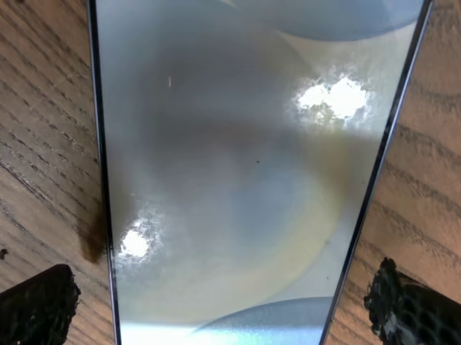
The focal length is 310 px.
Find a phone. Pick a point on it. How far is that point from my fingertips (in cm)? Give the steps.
Where the fingertips would meet: at (225, 283), depth ≈ 9.5 cm
Phone: at (250, 86), depth ≈ 7.9 cm
Ahead = object depth − fingertip depth = 7.9 − 9.5 = -1.6 cm
Right of the fingertips ≈ 0.6 cm
Down from the fingertips ≈ -5.6 cm
Straight-line distance = √(ahead² + right² + down²) = √((-1.6)² + 0.6² + (-5.6)²) = 5.9 cm
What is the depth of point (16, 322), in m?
0.070
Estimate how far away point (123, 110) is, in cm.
8.1
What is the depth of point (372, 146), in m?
0.089
